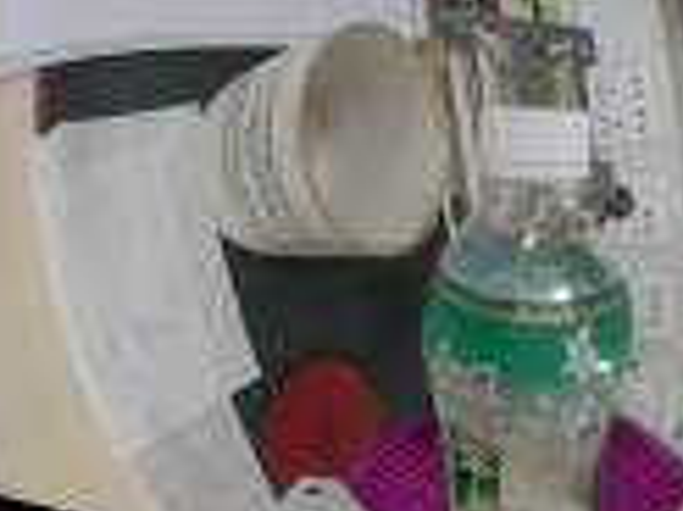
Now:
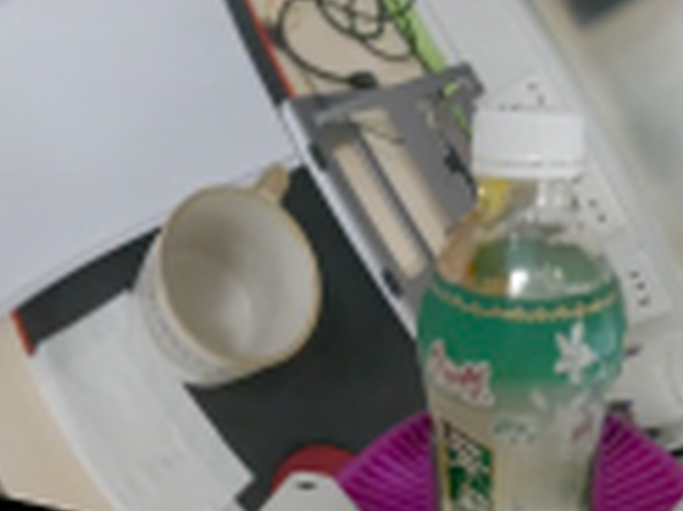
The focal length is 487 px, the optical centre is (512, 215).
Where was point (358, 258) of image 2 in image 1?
hidden
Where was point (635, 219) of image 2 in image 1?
[677, 241]
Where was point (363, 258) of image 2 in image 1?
hidden
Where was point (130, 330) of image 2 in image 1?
[183, 150]
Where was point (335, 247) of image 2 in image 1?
hidden
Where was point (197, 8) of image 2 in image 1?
out of view
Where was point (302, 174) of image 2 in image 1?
hidden
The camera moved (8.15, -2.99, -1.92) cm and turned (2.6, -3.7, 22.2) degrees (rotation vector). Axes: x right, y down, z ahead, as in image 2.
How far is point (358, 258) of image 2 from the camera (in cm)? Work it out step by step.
Same point in image 1: hidden, so can't triangulate
Depth by eye ≈ 36.3 cm
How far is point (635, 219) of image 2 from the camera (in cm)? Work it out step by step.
Same point in image 1: (677, 241)
Lens distortion: too large to triangulate
Depth by eye ≈ 52.5 cm
